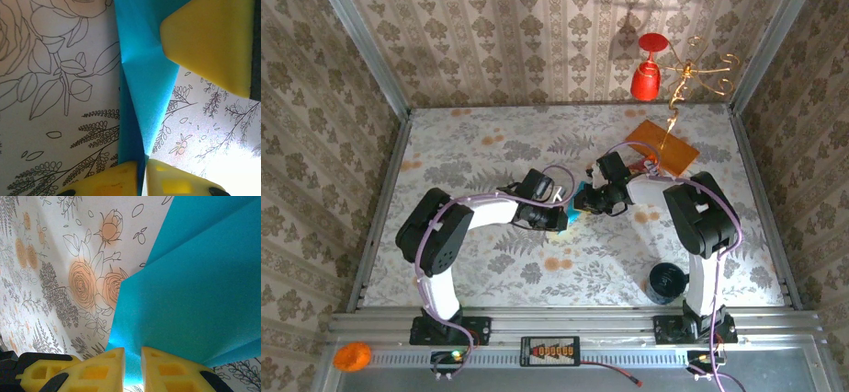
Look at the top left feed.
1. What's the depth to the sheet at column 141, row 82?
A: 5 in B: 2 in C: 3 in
C: 3 in
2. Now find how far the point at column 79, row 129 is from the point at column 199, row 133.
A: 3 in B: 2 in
A: 3 in
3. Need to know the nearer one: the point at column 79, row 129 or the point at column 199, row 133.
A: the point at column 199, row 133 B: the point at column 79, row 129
B: the point at column 79, row 129
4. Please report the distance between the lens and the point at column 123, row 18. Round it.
3 in
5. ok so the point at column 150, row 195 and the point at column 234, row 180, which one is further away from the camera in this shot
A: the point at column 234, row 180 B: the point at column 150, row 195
A: the point at column 234, row 180
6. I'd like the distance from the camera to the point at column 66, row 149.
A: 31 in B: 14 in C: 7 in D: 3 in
D: 3 in
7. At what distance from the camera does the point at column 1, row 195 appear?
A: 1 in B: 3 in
B: 3 in
